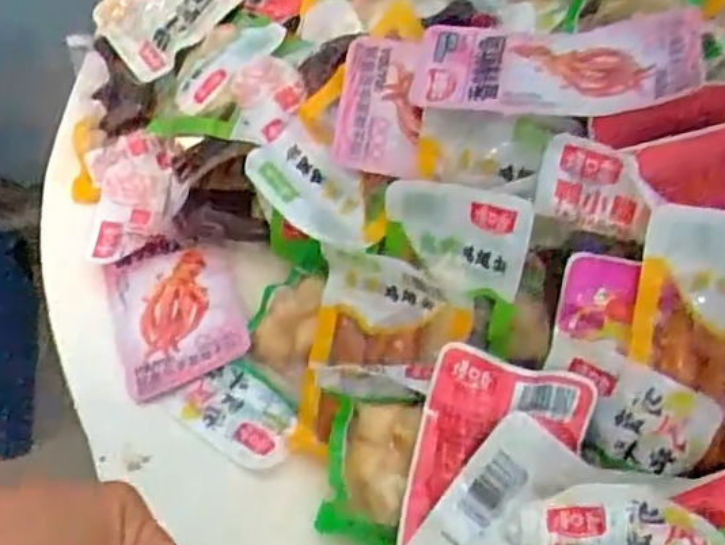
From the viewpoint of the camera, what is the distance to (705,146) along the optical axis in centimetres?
39.2

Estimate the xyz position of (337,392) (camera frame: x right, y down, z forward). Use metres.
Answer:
(-0.013, 0.063, 0.429)

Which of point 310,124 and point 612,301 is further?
point 310,124

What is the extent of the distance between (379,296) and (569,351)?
0.103 meters

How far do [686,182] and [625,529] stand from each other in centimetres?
17.3

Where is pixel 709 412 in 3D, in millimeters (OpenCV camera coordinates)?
(159, 64, 370)

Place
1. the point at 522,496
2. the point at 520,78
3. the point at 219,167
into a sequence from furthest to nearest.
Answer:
the point at 219,167
the point at 520,78
the point at 522,496

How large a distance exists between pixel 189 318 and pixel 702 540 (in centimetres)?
30.5

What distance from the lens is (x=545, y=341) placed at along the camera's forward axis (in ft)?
1.320

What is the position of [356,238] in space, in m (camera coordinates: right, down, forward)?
(-0.003, -0.019, 0.449)

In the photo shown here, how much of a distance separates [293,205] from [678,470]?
0.240 m

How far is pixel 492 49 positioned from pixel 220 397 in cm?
24.9

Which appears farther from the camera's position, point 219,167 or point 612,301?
point 219,167

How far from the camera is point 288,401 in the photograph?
0.463 meters

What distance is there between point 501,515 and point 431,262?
13.3 cm

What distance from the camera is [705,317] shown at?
1.219 ft

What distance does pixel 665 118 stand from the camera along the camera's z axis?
0.389 m

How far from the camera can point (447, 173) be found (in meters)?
0.432

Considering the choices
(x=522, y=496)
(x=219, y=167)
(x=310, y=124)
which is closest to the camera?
(x=522, y=496)

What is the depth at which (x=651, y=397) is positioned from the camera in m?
0.375

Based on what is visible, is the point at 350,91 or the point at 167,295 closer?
the point at 350,91

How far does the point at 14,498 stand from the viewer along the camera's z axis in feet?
0.977

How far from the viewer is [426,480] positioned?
1.277 feet
